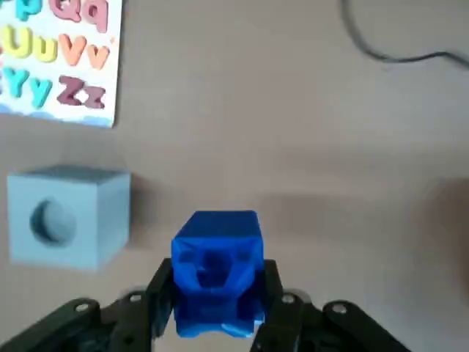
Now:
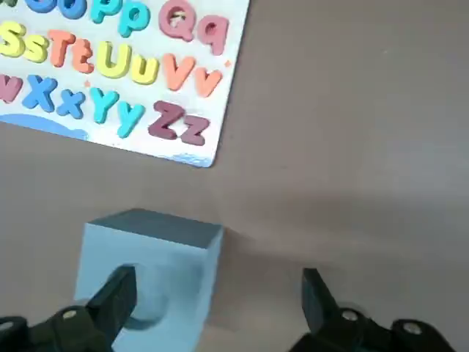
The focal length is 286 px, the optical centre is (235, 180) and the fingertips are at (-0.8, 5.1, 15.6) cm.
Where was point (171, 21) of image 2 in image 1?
[60, 5]
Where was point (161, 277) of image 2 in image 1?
[69, 209]
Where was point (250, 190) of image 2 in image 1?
[147, 142]
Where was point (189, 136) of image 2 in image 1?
[91, 103]
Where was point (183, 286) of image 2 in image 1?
[85, 213]
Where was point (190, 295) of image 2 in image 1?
[91, 219]
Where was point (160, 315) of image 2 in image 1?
[72, 235]
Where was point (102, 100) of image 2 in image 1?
[15, 78]
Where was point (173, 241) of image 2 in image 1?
[72, 181]
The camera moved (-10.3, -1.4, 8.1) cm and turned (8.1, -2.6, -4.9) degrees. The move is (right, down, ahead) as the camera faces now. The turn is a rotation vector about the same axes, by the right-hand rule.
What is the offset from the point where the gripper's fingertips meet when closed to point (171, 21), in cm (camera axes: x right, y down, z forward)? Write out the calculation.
In image 1: (60, 5)
Lens distortion: small
Without the rotation = (60, 5) rotated by (-8.1, 2.6, 4.9) degrees = (102, 48)
Shift in x = 102 - 171 = -69 px
Pixels from centre = 102 - 235 = -133 px
Depth = (focal length * move right - pixels from centre * move ahead) / shift = (286 * (-10.3) - (-133) * 8.1) / (-69) = (-2945.8 - (-1077.3)) / (-69) = -1868.5 / (-69) = 27.1 cm
Right of the camera ≈ -6.2 cm
Down from the camera ≈ -15.2 cm
From the fingertips = (right, down, depth) - fingertips = (-6.2, -15.2, 27.1) - (-0.8, 5.1, 15.6) = (-5.4, -20.3, 11.5) cm
Between the fingers? no
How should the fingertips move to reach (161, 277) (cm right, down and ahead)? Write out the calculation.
In image 1: (69, 209)
Lens distortion: small
Without the rotation = (69, 209) rotated by (-8.1, 2.6, 4.9) degrees = (79, 236)
Shift in x = 79 - 161 = -82 px
Pixels from centre = 79 - 235 = -156 px
Depth = (focal length * move right - pixels from centre * move ahead) / shift = (286 * (-10.3) - (-156) * 8.1) / (-82) = (-2945.8 - (-1263.6)) / (-82) = -1682.2 / (-82) = 20.5 cm
Right of the camera = (x - centre x) * depth / focal length = (161 - 235) * 20.5 / 286 = -5.3 cm
Down from the camera = (y - centre y) * depth / focal length = (277 - 180) * 20.5 / 286 = 7.0 cm
From the fingertips = (right, down, depth) - fingertips = (-5.3, 7.0, 20.5) - (-0.8, 5.1, 15.6) = (-4.5, 1.9, 4.9) cm
Between the fingers? no
